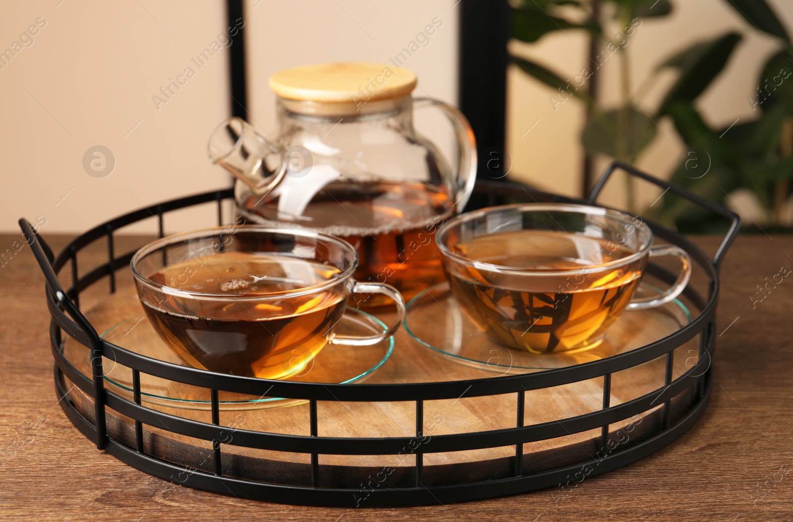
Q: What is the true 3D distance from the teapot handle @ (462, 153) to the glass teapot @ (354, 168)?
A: Approx. 0.075 meters.
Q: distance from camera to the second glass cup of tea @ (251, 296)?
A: Approx. 0.516 meters.
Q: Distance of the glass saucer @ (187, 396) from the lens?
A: Approx. 0.545 meters.
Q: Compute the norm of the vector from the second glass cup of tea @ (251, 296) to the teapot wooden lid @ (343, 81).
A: Approx. 0.154 meters.
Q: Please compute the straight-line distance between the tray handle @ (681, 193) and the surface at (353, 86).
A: Approx. 0.186 meters.
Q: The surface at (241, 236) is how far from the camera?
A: Approx. 0.600 meters.
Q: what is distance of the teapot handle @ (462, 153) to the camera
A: Approx. 0.677 meters.
